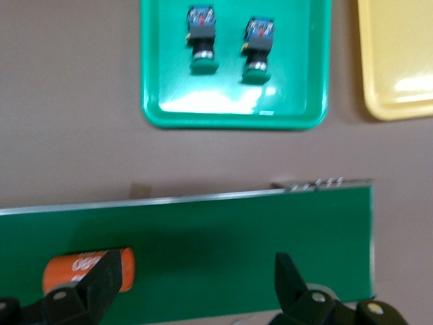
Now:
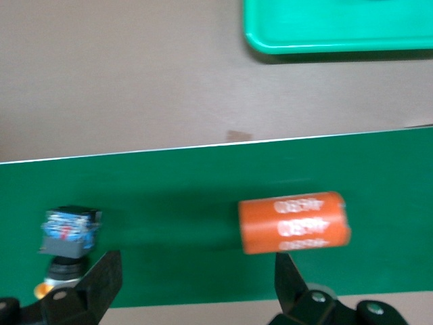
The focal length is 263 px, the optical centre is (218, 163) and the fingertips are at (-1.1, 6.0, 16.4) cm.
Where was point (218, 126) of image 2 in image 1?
[122, 179]
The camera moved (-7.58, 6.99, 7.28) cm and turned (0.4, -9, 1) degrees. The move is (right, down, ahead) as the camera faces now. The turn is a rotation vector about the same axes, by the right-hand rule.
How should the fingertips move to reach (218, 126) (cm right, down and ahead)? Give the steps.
In image 1: (122, 179)
Lens distortion: small
Without the rotation = (122, 179) rotated by (-0.4, 9, -1) degrees = (167, 181)
Parallax in y = 181 - 126 = 55 px
Pixels from centre = 181 - 163 = 18 px
Depth = (focal length * move down - pixels from centre * move ahead) / parallax = (263 * 6.99 - 18 * 7.28) / 55 = (1838.37 - 131.04) / 55 = 1707.33 / 55 = 31.0 cm
Right of the camera = (x - centre x) * depth / focal length = (218 - 218) * 31.0 / 263 = 0.0 cm
Down from the camera = (y - centre y) * depth / focal length = (126 - 163) * 31.0 / 263 = -4.4 cm
From the fingertips = (right, down, depth) - fingertips = (0.0, -4.4, 31.0) - (-1.1, 6.0, 16.4) = (1.1, -10.4, 14.6) cm
Between the fingers? no
